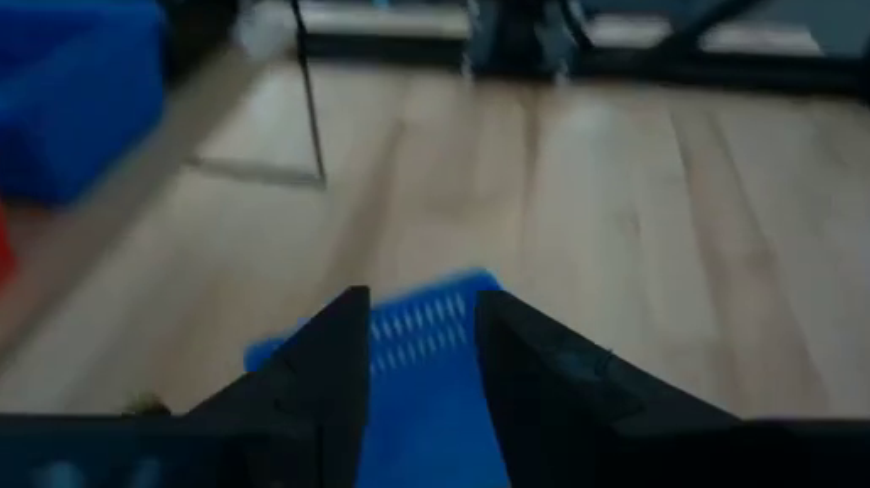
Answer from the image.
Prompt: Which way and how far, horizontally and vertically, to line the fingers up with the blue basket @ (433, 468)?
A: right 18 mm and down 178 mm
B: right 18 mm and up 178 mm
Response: A

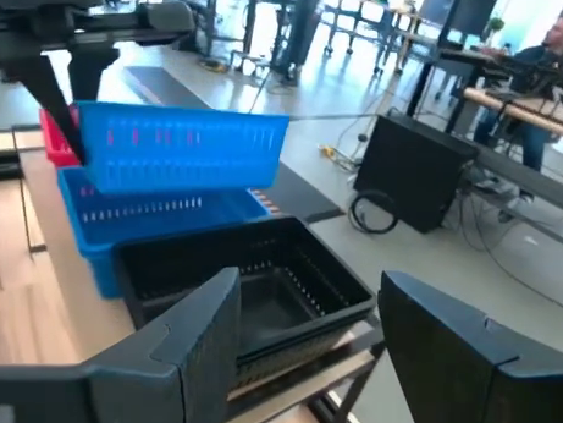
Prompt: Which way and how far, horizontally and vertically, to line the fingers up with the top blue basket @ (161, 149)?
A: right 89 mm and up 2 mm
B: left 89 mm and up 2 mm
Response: B

